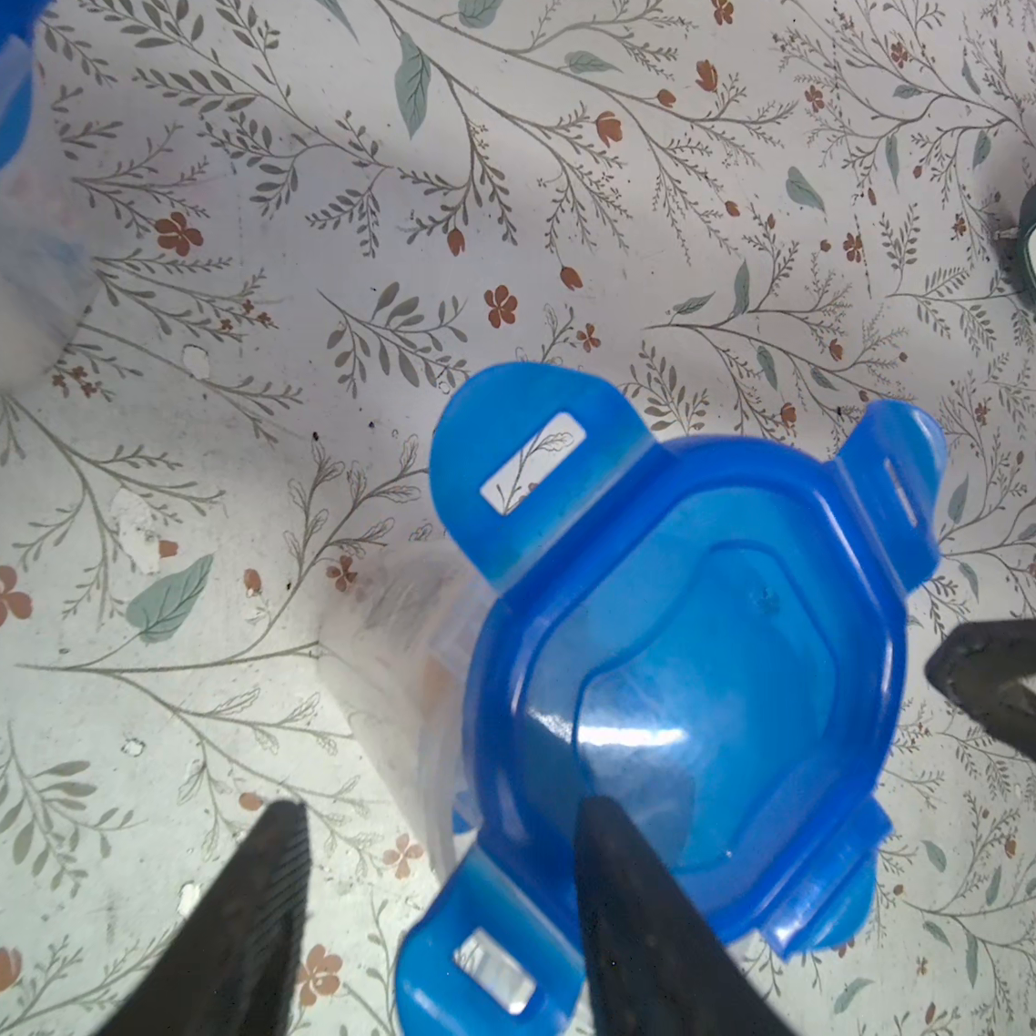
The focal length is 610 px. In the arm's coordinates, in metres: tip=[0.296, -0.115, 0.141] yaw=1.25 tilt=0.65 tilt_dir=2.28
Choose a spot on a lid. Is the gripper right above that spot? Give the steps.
Lid: at (691, 665)
Where the gripper would land: (456, 830)
Gap right in the image ~ 0.038 m
Gap up in the image ~ 0.023 m
Image right, in the arm's axes = (cos(yaw), sin(yaw)) = (cos(1.25), sin(1.25)) = (0.315, 0.949)
Image up, in the arm's axes = (-sin(yaw), cos(yaw)) = (-0.949, 0.315)
Move = gap right * image right + gap up * image up = 0.038 * (0.315, 0.949) + 0.023 * (-0.949, 0.315) = (-0.010, 0.043) m
Goal = tip + move = (0.296, -0.115) + (-0.010, 0.043) = (0.286, -0.072) m
Length of the move = sqrt((-0.010)**2 + 0.043**2) = 0.044 m
Lined up (within 0.02 m)? 0.044 >= 0.02, so no
